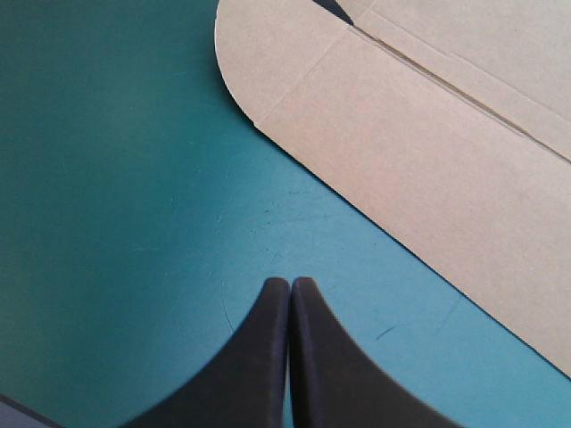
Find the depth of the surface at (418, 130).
297 millimeters from the camera.
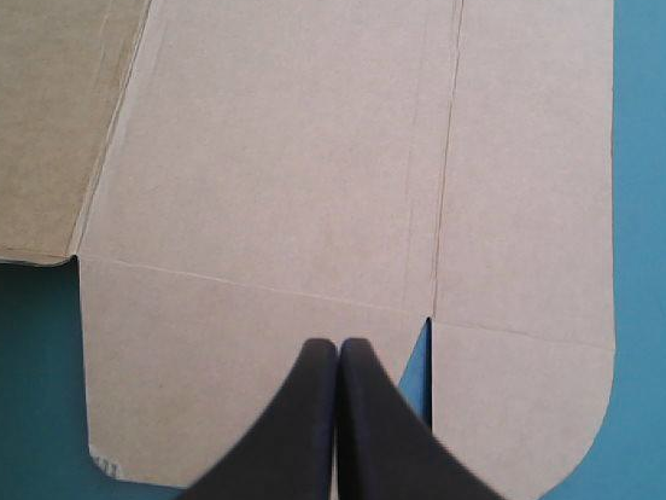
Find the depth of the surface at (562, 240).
336 millimeters from the camera.
